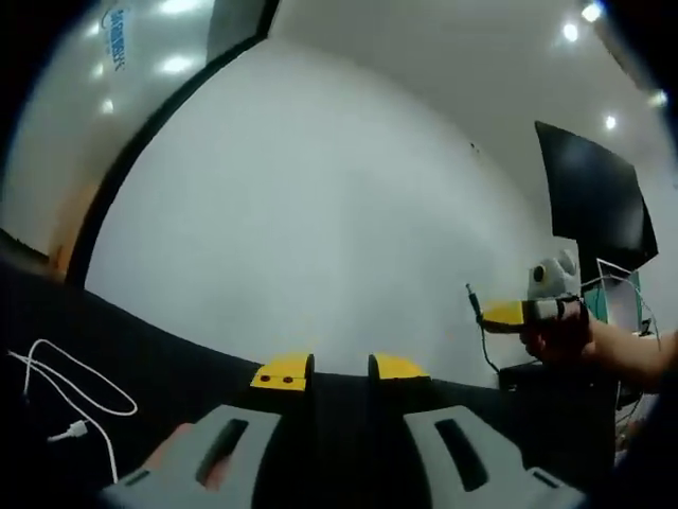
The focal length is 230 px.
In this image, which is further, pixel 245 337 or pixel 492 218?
pixel 492 218

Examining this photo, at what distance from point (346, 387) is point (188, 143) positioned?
0.884 m

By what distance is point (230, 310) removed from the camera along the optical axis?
1.742 ft

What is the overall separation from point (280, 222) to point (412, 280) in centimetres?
51.8

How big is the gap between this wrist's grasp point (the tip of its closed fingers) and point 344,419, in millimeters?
242

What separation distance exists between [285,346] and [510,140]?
2140 mm

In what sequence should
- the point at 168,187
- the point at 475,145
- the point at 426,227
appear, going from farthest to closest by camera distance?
the point at 475,145 → the point at 426,227 → the point at 168,187

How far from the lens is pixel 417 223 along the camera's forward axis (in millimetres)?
903

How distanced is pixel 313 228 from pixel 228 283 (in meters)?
0.306

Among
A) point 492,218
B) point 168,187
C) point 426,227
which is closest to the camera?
point 168,187

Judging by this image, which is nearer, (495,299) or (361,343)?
(361,343)

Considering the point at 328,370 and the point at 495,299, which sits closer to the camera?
the point at 328,370

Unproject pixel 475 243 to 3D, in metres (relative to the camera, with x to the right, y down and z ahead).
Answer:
(0.722, -0.064, 1.081)

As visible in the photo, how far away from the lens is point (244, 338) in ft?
1.732

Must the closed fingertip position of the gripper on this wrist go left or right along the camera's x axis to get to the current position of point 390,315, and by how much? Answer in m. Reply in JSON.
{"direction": "right", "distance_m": 0.163}

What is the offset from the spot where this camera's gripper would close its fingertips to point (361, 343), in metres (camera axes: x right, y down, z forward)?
(0.060, 0.228, 0.547)

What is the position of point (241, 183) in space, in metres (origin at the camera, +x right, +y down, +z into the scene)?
(-0.318, -0.220, 0.620)

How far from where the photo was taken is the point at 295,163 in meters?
0.718

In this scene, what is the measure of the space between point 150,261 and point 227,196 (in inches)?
11.91

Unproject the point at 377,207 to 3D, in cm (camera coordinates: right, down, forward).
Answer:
(12.8, -18.0, 82.6)

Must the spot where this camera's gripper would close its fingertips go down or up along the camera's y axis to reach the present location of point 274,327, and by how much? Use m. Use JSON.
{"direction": "down", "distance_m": 0.147}

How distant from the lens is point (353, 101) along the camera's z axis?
0.947 metres

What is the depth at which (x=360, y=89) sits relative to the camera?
100.8cm

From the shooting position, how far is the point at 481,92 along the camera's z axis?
1068 millimetres

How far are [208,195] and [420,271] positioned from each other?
795 mm

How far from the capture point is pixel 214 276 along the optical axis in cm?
53.2

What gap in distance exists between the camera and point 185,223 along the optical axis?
0.520m
